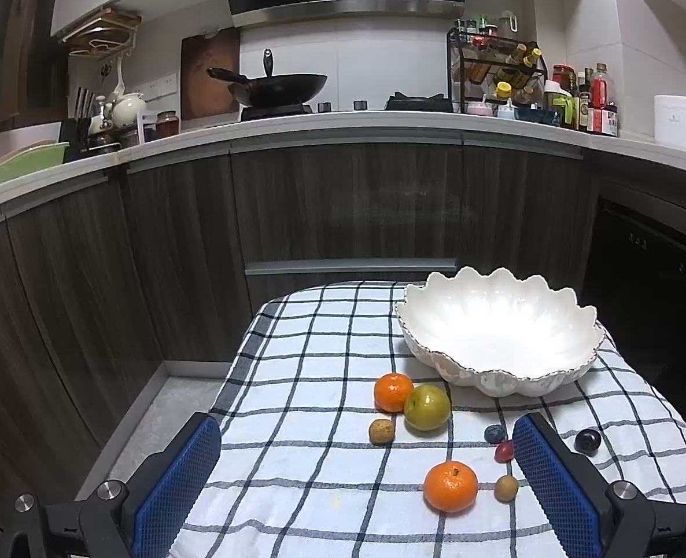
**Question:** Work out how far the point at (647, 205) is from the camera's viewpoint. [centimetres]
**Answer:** 56.9

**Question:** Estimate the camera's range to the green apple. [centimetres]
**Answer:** 32.4

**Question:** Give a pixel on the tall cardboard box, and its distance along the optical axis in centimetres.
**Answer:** tall cardboard box not visible

